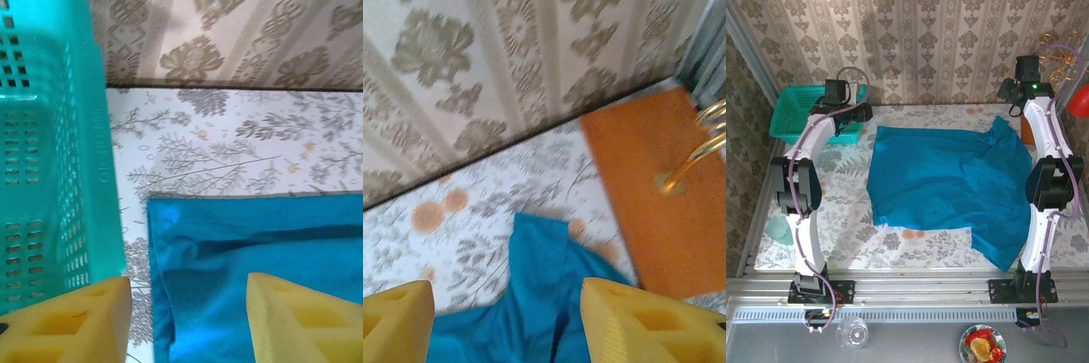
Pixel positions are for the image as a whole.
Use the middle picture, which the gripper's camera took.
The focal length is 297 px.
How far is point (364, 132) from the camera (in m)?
0.280
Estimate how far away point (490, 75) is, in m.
0.275
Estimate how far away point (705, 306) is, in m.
0.267
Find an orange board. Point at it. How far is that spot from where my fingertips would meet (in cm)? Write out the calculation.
Where the fingertips would meet: at (507, 293), depth ≈ 9.3 cm
Orange board: at (653, 189), depth ≈ 30.2 cm
Forward = object depth − fingertip depth = 30.2 − 9.3 = 20.9 cm
Right of the fingertips ≈ 15.2 cm
Down from the fingertips ≈ -2.7 cm
Total distance = √(forward² + right² + down²) = √(20.9² + 15.2² + (-2.7)²) = 26.0 cm
